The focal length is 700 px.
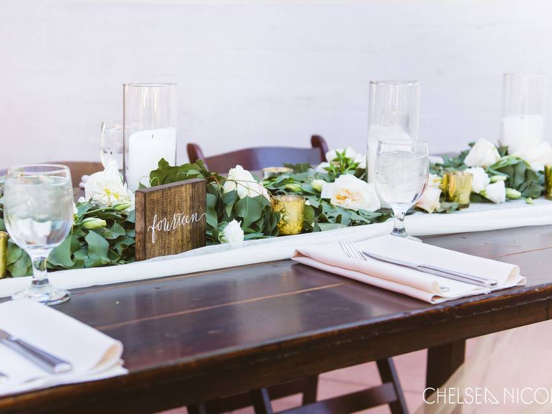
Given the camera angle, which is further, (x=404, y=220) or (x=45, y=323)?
(x=404, y=220)

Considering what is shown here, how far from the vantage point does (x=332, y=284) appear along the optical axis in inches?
38.8

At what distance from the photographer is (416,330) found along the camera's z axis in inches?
35.1

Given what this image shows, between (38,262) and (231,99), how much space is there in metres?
2.67

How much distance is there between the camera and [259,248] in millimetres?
1118

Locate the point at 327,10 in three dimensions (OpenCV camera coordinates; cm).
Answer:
(25, -98, 351)

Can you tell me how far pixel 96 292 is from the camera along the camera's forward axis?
3.06ft

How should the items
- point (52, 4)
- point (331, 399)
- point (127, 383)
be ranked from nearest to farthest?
point (127, 383) < point (331, 399) < point (52, 4)

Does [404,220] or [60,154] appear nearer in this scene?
[404,220]

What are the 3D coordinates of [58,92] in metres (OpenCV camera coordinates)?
(-1.01, -0.53, 3.26)

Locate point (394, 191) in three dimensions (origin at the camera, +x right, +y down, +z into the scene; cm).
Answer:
(19, -2, 114)

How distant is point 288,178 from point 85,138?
2.11m

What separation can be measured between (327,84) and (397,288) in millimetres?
2741

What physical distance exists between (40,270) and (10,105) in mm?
2579

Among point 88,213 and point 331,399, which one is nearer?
point 88,213

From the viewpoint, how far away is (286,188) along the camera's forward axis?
143cm

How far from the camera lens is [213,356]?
73 cm

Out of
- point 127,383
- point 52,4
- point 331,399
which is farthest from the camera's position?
point 52,4

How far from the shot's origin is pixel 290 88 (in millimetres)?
3543

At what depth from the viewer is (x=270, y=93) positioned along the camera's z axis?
3.52 m

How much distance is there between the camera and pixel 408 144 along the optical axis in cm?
116

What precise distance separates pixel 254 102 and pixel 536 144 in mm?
1925

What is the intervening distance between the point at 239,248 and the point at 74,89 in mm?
2406
